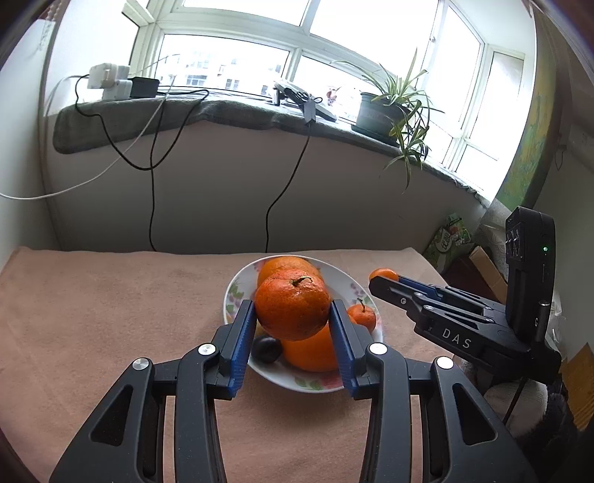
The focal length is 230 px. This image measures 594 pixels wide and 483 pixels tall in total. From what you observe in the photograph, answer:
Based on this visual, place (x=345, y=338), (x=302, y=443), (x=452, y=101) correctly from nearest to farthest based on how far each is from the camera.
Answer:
1. (x=345, y=338)
2. (x=302, y=443)
3. (x=452, y=101)

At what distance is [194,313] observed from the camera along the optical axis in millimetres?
225

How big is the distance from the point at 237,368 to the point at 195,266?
231 millimetres

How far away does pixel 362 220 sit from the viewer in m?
0.581

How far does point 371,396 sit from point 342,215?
504 mm

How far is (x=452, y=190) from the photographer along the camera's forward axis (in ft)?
2.130

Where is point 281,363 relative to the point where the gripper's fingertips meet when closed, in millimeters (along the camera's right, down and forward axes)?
(-11, 73, 63)

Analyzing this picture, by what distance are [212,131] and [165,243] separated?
237 millimetres

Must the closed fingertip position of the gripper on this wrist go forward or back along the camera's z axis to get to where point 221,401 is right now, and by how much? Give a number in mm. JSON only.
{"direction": "forward", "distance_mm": 30}

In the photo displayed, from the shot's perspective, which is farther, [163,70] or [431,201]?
[163,70]

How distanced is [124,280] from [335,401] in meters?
0.273

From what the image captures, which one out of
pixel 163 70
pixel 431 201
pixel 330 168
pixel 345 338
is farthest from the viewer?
pixel 163 70

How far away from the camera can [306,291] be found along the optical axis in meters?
0.108

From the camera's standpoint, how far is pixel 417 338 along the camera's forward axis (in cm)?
27.5

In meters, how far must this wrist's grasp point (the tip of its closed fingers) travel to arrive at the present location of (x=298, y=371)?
0.098

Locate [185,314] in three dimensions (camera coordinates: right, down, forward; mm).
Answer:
(-115, 73, 220)

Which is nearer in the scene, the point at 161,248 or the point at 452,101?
the point at 161,248

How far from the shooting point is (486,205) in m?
0.809

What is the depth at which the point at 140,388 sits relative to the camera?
52mm

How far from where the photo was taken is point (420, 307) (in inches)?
5.46

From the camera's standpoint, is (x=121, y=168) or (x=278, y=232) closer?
(x=121, y=168)

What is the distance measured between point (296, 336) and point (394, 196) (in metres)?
0.566

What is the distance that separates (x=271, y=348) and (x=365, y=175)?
0.444 meters

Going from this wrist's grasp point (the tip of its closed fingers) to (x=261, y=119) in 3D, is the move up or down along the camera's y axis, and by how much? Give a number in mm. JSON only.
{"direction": "up", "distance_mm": 251}

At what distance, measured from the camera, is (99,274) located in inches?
8.31

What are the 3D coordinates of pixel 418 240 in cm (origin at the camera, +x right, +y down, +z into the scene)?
(47.0, -2.3, 76.0)

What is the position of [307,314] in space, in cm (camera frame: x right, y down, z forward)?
(0.7, 3.2, 10.4)
